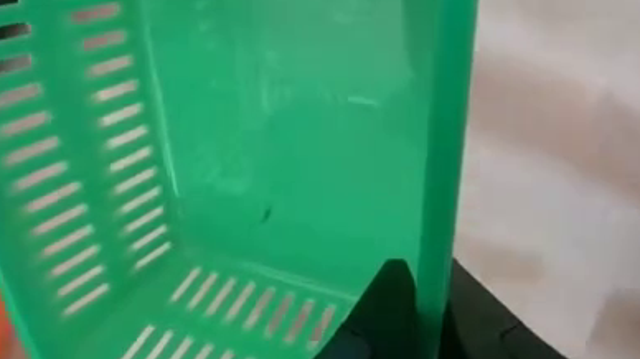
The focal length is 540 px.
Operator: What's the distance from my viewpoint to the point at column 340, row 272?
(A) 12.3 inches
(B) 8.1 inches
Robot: B
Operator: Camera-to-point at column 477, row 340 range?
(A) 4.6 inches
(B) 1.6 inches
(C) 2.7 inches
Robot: C
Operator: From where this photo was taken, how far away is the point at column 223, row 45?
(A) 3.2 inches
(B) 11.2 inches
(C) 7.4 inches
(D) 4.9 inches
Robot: C
